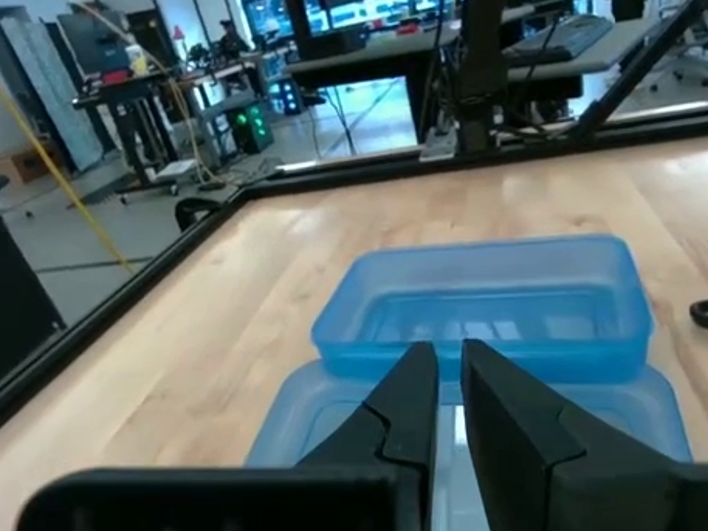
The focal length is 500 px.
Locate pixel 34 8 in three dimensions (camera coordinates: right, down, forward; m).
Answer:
(-2.621, -2.125, 4.355)

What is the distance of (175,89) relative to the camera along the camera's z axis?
12.184 feet

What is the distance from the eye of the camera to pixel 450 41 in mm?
630

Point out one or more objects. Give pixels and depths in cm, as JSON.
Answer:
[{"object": "box", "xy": [493, 308], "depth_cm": 39.2}]

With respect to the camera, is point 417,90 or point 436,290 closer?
point 436,290

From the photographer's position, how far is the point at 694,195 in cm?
47.1

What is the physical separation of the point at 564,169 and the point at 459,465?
478mm

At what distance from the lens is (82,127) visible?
4.570 metres

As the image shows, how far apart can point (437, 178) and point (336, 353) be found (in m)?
0.427

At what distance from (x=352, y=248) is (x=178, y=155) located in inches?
151.51

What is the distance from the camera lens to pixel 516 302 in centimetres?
39.2

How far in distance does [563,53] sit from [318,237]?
60.2cm

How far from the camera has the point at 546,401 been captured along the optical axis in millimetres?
73

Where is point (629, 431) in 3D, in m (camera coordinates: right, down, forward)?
(0.143, 0.086, 0.247)

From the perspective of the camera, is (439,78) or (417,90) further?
(417,90)

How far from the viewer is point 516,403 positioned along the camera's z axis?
2.90 inches

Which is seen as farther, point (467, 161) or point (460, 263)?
point (467, 161)

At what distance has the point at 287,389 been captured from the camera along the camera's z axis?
0.325m
